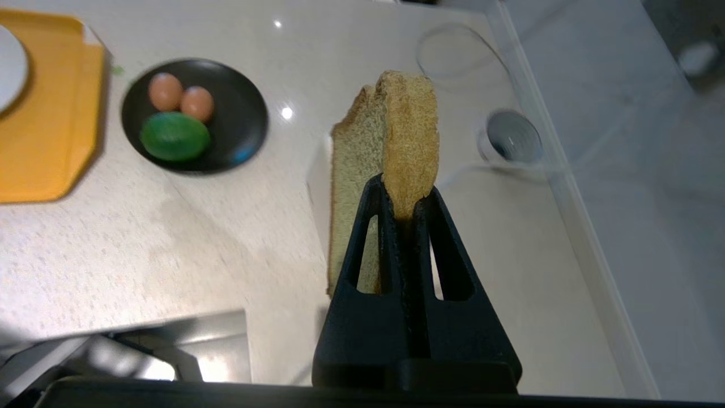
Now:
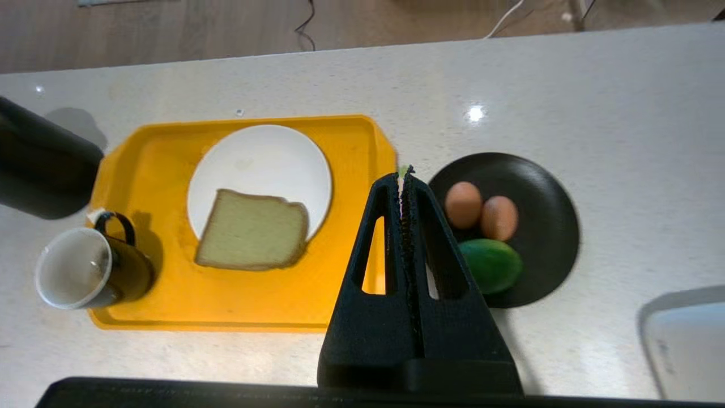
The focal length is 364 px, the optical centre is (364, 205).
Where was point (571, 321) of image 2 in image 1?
[258, 185]
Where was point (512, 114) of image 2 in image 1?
[226, 35]
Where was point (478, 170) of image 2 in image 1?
[186, 69]
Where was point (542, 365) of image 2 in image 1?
[232, 218]
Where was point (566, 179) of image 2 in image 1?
[265, 86]
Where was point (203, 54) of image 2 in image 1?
out of view
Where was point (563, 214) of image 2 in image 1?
[256, 107]
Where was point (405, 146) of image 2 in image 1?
[121, 49]
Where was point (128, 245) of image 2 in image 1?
out of view
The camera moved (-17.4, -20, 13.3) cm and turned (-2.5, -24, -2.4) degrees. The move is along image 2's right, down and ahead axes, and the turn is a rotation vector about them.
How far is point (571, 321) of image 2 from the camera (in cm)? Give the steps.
Same point in image 1: (258, 185)
Lens distortion: small
Corrected for the turn = (258, 185) rotated by (2.5, 24, 2.4) degrees = (415, 169)
Disparity in x = 415 − 571 = -156 px
Pixels from centre = 415 − 364 = 51 px
Depth = (focal length × move right − pixels from centre × move ahead) ÷ disparity = (364 × (-17.4) − 51 × 13.3) ÷ (-156) = (-6333.6 − 678.3) ÷ (-156) = -7011.9 ÷ (-156) = 44.9 cm
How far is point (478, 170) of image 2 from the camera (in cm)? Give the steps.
Same point in image 1: (186, 69)
Lens distortion: small
Corrected for the turn = (186, 69) rotated by (2.5, 24, 2.4) degrees = (355, 61)
Disparity in x = 355 − 478 = -123 px
Pixels from centre = 355 − 364 = -9 px
Depth = (focal length × move right − pixels from centre × move ahead) ÷ disparity = (364 × (-17.4) − (-9) × 13.3) ÷ (-123) = (-6333.6 − (-119.7)) ÷ (-123) = -6213.9 ÷ (-123) = 50.5 cm
